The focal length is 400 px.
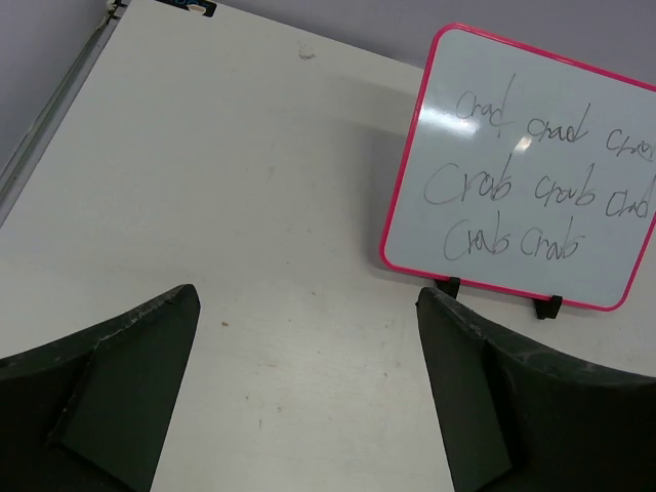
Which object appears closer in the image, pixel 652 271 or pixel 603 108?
pixel 603 108

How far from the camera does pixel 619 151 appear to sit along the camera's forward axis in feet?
1.574

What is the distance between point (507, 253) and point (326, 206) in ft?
0.759

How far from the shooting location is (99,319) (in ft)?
1.327

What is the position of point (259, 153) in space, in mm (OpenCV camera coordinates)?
(-79, -127, 528)

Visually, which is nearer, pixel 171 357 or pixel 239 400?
pixel 171 357

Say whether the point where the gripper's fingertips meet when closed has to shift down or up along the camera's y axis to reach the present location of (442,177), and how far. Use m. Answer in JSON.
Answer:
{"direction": "up", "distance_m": 0.099}

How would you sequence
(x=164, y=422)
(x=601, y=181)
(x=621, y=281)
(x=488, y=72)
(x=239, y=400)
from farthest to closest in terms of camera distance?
(x=621, y=281) > (x=601, y=181) > (x=488, y=72) > (x=239, y=400) > (x=164, y=422)

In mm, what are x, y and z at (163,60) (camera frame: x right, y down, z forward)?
(-217, -261, 552)

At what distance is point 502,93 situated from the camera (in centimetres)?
44.6

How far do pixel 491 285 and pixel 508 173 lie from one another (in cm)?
13.6

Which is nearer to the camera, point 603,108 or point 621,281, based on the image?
point 603,108

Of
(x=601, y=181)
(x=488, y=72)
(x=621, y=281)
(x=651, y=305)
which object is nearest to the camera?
(x=488, y=72)

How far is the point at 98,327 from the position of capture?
3.99 inches

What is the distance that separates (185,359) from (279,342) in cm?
30.3

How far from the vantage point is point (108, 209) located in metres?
0.451

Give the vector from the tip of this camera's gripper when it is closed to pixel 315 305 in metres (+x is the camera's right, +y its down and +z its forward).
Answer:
(0.000, 0.048, 0.314)

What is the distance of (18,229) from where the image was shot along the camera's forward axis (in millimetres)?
421

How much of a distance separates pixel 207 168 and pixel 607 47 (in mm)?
610

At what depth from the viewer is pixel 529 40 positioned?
603 millimetres

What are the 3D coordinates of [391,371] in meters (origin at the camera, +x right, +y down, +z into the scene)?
(0.080, 0.137, 0.454)

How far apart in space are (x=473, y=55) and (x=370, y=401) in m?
0.391

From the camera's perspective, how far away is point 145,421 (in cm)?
10.8

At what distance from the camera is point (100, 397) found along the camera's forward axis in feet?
0.284

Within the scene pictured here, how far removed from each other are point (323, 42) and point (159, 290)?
46.4 cm

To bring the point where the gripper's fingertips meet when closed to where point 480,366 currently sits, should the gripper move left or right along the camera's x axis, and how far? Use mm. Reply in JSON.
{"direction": "right", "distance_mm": 42}

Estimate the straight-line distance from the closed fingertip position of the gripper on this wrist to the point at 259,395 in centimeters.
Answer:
29.9
